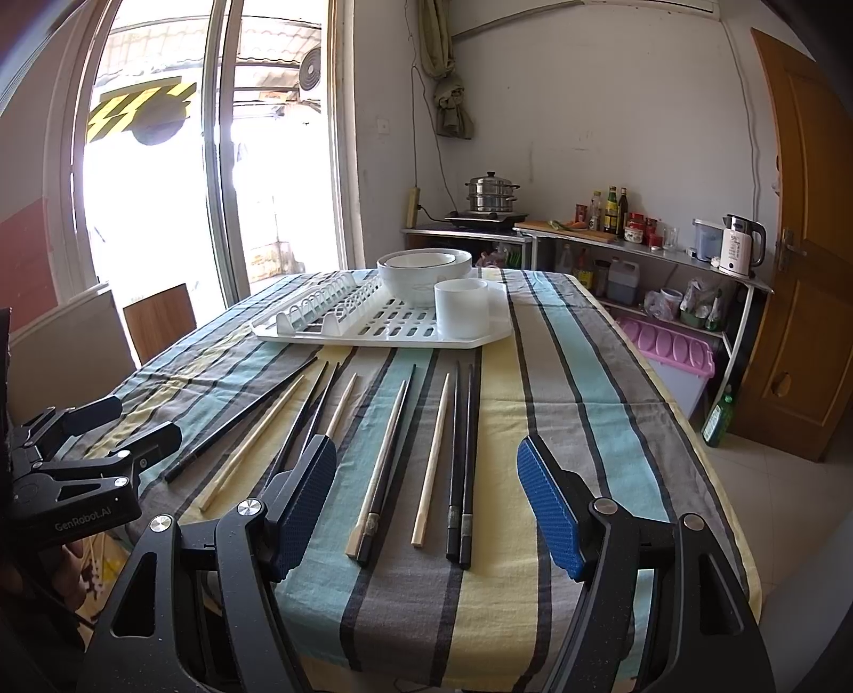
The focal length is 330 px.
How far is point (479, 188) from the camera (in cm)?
150.9
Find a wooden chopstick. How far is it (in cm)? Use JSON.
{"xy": [421, 516], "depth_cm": 19.6}
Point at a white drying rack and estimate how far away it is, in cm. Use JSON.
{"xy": [377, 319], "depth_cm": 50.5}
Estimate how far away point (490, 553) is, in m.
0.17
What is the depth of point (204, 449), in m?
0.25
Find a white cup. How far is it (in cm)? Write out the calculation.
Pixel: (460, 299)
Edge pixels: (436, 310), (488, 308)
Span in pixels = sqrt((488 - 436)**2 + (310 - 308)**2) = 52 px
Actual span ~ 6.4 cm
Distance from the camera = focal length * actual span / span in pixels = 330 * 6.4 / 52 = 40.6 cm
